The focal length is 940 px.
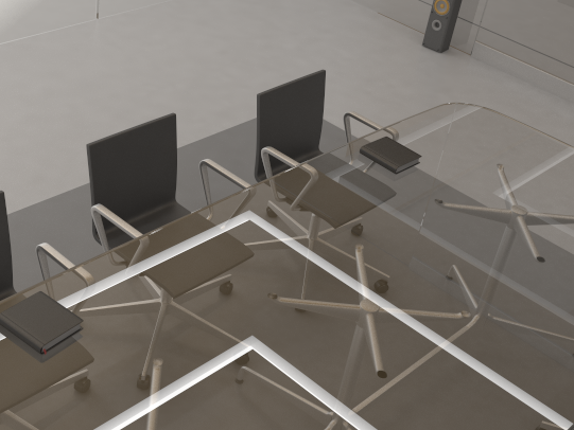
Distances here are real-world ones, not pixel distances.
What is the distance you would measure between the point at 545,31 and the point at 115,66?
8.89 ft

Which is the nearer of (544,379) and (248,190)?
(544,379)

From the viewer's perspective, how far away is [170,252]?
118 inches

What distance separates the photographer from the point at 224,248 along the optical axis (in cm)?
306

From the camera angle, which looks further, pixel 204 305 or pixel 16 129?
pixel 16 129

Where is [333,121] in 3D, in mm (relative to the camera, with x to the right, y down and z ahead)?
(265, -538, 5440)

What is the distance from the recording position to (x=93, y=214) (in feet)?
10.8

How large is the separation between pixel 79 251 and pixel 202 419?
183cm

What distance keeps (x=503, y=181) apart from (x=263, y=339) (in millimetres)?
1409

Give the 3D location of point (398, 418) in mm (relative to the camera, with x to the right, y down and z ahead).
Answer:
(299, 551, 2547)

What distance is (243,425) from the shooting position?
8.00ft

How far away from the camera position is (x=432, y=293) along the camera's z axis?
3.03 metres

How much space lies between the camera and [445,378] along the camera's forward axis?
8.89ft

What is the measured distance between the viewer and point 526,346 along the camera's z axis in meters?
2.89

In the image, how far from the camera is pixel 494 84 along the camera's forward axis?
6181mm

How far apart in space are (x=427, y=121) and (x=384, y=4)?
3042 mm

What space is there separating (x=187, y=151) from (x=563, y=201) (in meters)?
2.04

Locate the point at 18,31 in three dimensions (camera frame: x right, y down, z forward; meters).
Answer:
(-1.64, -1.12, 5.68)

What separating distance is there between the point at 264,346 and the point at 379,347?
0.34 meters

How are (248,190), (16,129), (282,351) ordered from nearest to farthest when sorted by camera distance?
(282,351) → (248,190) → (16,129)

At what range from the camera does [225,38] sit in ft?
20.2

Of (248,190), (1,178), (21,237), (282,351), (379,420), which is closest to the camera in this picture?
(379,420)

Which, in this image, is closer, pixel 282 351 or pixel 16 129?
pixel 282 351
